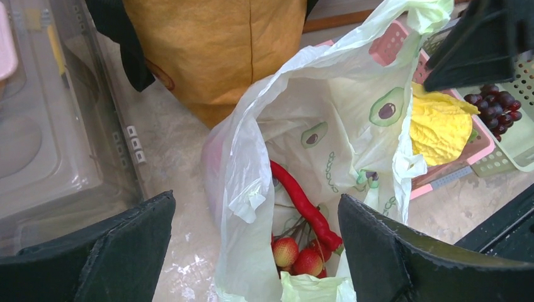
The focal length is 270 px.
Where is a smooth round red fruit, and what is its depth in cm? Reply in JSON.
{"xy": [308, 263], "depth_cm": 36.9}
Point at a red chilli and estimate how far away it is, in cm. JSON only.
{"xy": [306, 209], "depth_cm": 41.2}
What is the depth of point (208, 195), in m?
0.421
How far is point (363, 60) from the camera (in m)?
0.264
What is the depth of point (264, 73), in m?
0.378
